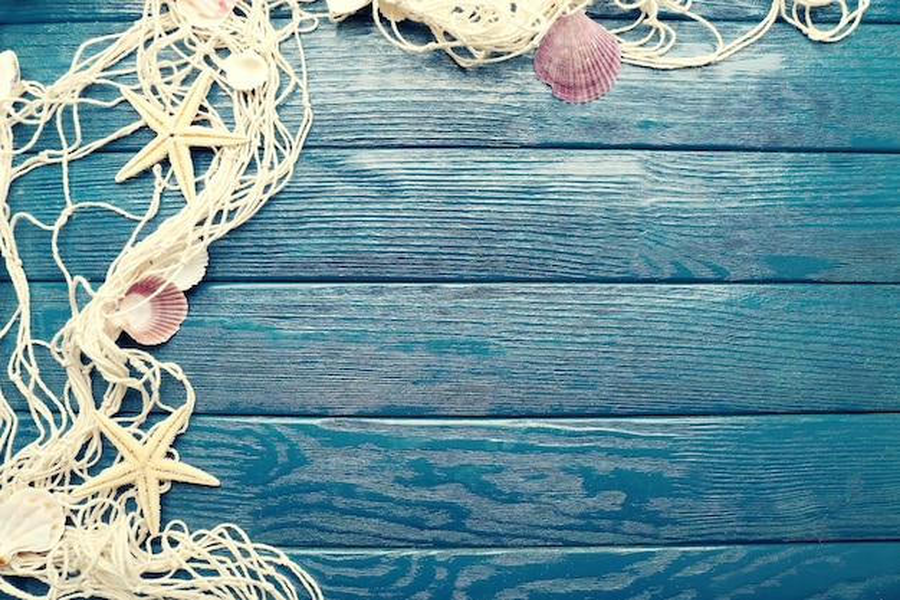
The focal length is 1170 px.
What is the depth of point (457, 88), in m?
0.693
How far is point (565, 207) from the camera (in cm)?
69.0
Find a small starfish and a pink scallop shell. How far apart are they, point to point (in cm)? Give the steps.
Small starfish: at (145, 465), depth ~ 66.3 cm
Pink scallop shell: at (578, 58), depth ~ 67.9 cm
Offset in the image plane ~ 34.0 cm
Depth offset = 67.9 - 66.3 = 1.6 cm
Distance = sqrt(offset in the image plane**2 + depth offset**2) = sqrt(34.0**2 + 1.6**2) = 34.0 cm
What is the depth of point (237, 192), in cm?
68.3
